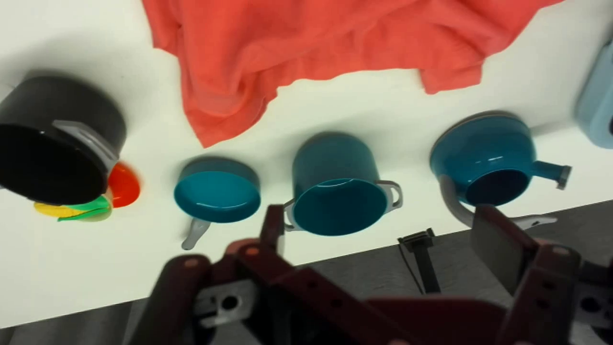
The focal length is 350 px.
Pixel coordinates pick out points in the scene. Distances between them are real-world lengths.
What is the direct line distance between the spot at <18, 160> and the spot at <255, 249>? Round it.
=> Roughly 38 centimetres.
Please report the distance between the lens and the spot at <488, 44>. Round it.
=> It's about 33 centimetres away.
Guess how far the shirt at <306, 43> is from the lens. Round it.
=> The shirt at <306, 43> sits about 29 centimetres away.
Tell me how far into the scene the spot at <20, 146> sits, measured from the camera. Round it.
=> Maybe 37 centimetres.
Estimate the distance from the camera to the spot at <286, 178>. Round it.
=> 50 centimetres, roughly.
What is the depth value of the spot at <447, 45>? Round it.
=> It's 32 centimetres away.
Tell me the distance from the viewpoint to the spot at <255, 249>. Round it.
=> 12 centimetres or so.
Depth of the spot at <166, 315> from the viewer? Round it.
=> 9 centimetres.
